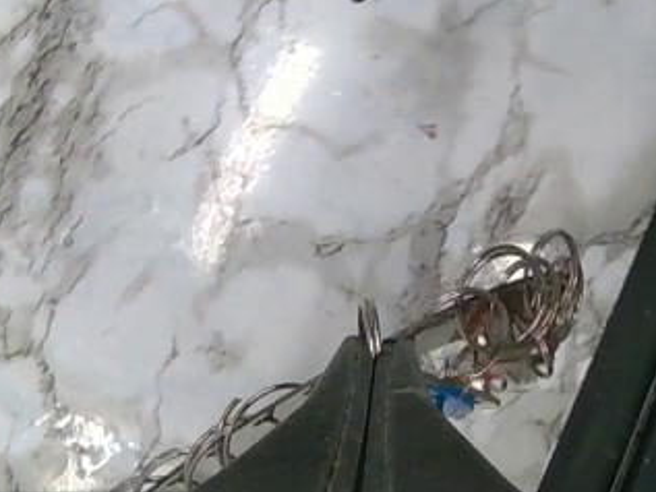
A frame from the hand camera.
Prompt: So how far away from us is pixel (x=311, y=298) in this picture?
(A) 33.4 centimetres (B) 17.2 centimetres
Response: A

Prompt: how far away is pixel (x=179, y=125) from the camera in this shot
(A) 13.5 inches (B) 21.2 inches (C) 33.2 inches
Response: A

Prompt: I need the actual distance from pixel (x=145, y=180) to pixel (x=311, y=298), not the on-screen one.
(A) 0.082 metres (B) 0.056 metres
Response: A

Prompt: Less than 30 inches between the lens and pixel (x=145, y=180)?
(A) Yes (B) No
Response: A

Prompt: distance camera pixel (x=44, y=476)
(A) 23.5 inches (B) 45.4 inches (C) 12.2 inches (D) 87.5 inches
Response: C

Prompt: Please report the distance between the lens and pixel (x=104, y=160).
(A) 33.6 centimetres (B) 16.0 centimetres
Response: A

